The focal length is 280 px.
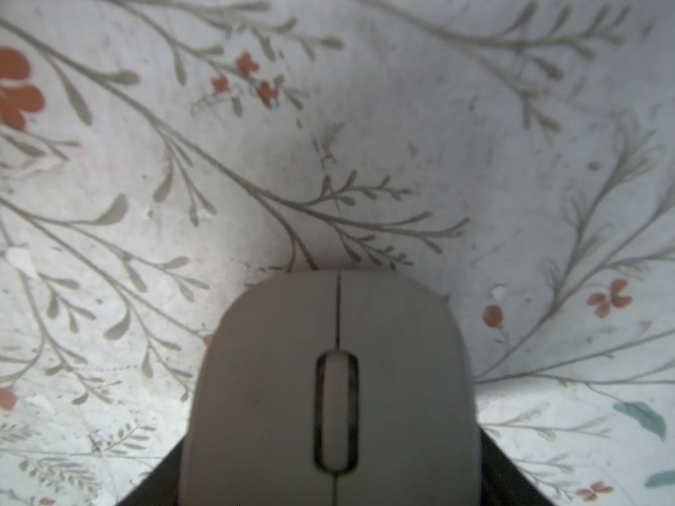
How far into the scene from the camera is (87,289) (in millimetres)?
80

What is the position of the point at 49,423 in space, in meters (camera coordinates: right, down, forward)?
(-0.105, 0.058, 0.105)

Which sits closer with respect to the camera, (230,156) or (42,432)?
(230,156)

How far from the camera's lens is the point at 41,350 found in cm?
8.9

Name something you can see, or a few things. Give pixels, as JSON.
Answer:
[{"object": "pale grey mouse", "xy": [331, 384]}]

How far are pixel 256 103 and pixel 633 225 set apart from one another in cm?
9.8

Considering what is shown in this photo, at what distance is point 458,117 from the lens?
0.061m

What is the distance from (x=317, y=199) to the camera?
0.069 m

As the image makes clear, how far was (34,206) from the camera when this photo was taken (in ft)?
0.227

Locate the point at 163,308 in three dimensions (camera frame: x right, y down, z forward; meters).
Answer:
(-0.050, 0.015, 0.083)

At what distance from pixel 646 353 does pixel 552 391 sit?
3.0cm

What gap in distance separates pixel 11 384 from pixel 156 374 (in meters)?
0.047

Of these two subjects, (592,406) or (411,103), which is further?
(592,406)

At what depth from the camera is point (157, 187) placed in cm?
6.8

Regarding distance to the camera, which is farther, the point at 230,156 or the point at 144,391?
the point at 144,391

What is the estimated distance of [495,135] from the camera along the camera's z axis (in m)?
0.063

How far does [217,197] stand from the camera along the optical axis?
0.226ft
